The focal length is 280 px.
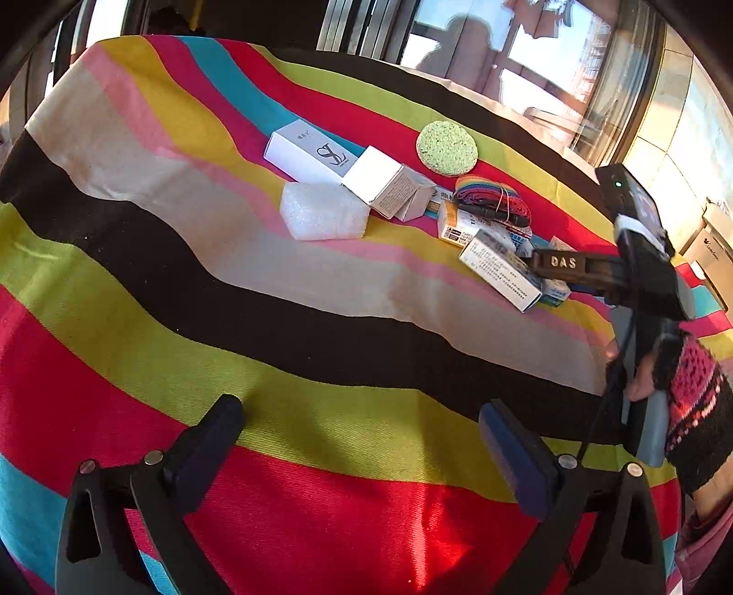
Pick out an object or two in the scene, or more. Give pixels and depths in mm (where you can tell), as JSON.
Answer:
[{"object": "long white box", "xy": [312, 154], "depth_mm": 209}, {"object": "small white-and-brown box", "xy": [387, 181], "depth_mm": 192}, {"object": "striped tablecloth", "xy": [284, 321], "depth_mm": 147}, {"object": "white foam block", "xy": [323, 218], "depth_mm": 186}, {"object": "pink knitted cuff", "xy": [692, 403]}]

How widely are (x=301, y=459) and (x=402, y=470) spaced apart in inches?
1.67

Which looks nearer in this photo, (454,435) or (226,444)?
(226,444)

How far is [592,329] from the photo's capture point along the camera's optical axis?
0.742ft

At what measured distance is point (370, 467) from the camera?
0.107 meters

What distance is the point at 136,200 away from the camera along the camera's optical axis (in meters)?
0.114

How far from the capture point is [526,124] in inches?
11.21

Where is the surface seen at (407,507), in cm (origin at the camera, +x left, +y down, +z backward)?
(-1.8, 7.7, -9.4)

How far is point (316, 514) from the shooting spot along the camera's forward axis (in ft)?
0.294

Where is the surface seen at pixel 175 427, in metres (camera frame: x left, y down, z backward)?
(0.081, 0.048, -0.096)

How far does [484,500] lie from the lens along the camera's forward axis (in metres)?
0.102

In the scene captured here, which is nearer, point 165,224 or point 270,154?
point 165,224

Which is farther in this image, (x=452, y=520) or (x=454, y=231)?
(x=454, y=231)

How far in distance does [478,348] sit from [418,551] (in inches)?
4.81

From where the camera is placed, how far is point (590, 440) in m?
0.135

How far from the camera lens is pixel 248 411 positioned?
0.111m

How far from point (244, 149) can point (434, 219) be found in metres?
0.199

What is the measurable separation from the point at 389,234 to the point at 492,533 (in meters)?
0.223
